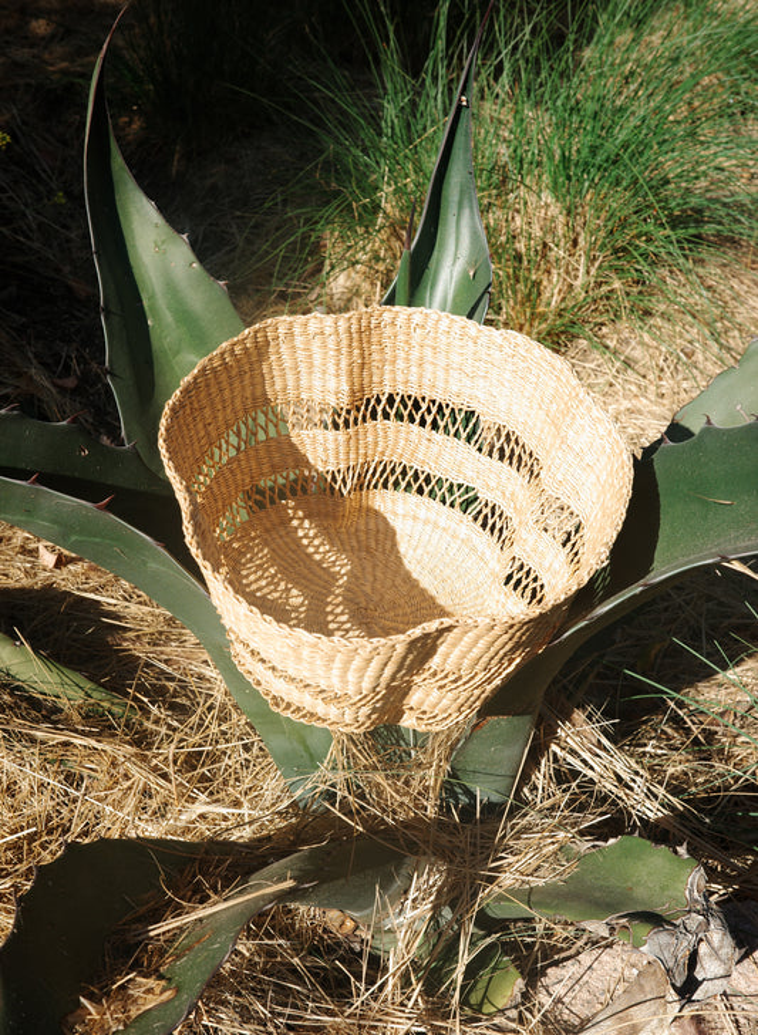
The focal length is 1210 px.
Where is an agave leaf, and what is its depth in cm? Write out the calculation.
Location: (144, 287)
Edges: (114, 27), (161, 471)
Size in the image = √((161 - 114)² + (471 - 27)²) = 446 px
Actual size ≈ 35.0 cm
Distance = focal length × actual size / size in the image = 1210 × 35.0 / 446 = 95.0 cm
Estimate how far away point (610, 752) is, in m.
1.09
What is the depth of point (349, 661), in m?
0.77
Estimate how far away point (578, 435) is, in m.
0.95
